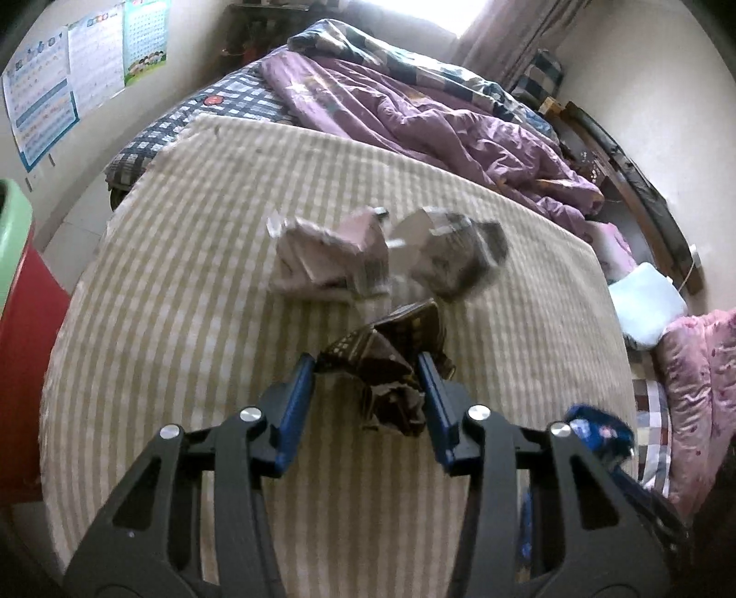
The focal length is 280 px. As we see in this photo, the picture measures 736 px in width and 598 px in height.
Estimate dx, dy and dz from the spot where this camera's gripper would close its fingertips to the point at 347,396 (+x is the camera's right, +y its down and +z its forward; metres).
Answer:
(-0.008, 0.017, 0.000)

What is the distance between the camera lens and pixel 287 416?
0.257ft

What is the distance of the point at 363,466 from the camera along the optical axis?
0.115 metres

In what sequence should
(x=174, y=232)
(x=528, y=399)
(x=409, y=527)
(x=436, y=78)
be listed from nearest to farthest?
(x=409, y=527), (x=174, y=232), (x=528, y=399), (x=436, y=78)

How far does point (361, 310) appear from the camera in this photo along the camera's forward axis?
0.156 meters

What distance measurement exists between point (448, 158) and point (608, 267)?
755 mm

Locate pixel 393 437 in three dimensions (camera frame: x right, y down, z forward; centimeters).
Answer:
(1.4, 7.4, 12.7)

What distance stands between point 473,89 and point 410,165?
142.9cm

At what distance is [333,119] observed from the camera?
817 millimetres

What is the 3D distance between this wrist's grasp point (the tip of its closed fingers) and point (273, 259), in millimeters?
76

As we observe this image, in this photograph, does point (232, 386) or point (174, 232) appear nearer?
point (232, 386)

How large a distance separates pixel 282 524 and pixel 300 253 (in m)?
0.125

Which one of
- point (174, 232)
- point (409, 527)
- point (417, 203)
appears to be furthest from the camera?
point (417, 203)

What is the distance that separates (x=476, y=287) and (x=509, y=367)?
0.208 feet

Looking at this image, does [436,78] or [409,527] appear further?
[436,78]

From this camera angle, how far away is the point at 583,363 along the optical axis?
20.1cm

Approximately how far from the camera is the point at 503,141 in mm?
902

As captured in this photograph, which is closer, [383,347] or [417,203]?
[383,347]

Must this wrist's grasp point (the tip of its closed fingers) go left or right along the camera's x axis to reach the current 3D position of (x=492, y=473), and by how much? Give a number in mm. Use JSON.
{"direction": "right", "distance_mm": 31}

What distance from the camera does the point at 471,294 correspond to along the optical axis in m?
0.166

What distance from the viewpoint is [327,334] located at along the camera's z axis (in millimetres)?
143

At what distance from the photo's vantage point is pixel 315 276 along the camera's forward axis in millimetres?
124

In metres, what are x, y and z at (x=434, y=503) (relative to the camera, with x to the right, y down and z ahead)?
(0.035, 0.112, 0.113)

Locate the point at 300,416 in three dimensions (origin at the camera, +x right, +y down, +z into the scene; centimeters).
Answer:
(-2.3, 4.4, 8.9)

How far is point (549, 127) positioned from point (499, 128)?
577 millimetres

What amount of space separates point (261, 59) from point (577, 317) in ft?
5.373

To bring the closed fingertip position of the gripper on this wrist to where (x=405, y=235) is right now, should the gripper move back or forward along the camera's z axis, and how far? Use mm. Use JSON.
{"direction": "forward", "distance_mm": 29}
